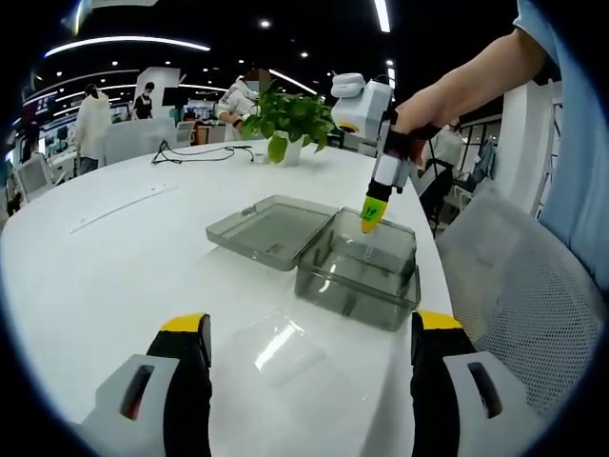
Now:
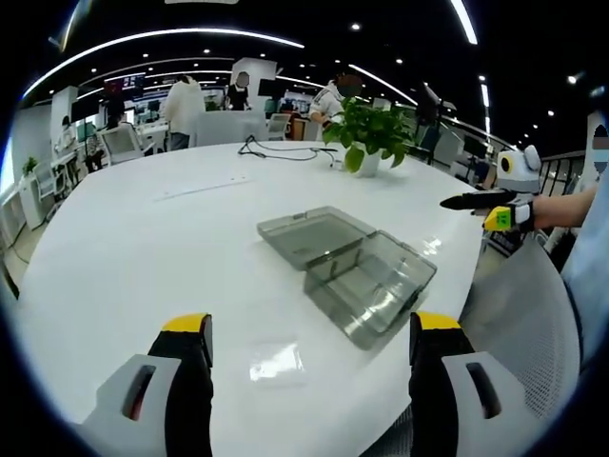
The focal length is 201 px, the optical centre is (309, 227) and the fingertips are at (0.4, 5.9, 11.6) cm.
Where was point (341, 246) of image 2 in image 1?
[316, 231]
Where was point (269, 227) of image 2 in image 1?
[221, 229]
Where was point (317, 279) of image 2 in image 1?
[309, 270]
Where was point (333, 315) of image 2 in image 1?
[348, 306]
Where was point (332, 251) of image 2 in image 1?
[311, 239]
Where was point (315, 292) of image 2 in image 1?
[312, 286]
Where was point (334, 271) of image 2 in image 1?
[317, 260]
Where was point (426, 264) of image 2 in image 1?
[402, 230]
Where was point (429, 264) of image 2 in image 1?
[405, 229]
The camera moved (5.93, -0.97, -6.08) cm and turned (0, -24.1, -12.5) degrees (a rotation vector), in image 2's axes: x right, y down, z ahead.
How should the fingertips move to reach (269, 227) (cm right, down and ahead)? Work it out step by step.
In image 1: (221, 229)
Lens distortion: too large to triangulate
Estimated depth ≈ 31.1 cm
Right of the camera = (x - centre x) * depth / focal length = (269 - 309) * 31.1 / 201 = -6.2 cm
Down from the camera = (y - centre y) * depth / focal length = (227 - 227) * 31.1 / 201 = 0.0 cm
Offset = (right, down, depth) - fingertips = (-6.2, 0.0, 31.1) - (0.4, 5.9, 11.6) = (-6.6, -5.9, 19.5) cm
Would closing now pinch that exact spot? no
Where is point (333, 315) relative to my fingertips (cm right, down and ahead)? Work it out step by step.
In image 1: (348, 306)
Lens distortion: small
With the camera's turn undone = (348, 306) rotated by (0, 24.1, 12.5) degrees = (426, 338)
Disparity in x = 426 - 333 = 93 px
Pixels from centre = 426 - 309 = 117 px
Depth = (focal length * move right - pixels from centre * move ahead) / disparity = (201 * 5.93 - 117 * (-6.08)) / 93 = (1191.93 - (-711.36)) / 93 = 1903.29 / 93 = 20.5 cm
Right of the camera ≈ 2.6 cm
Down from the camera ≈ 9.7 cm
Offset = (right, down, depth) - fingertips = (2.6, 9.7, 20.5) - (0.4, 5.9, 11.6) = (2.2, 3.8, 8.9) cm
Would closing now pinch that exact spot? no
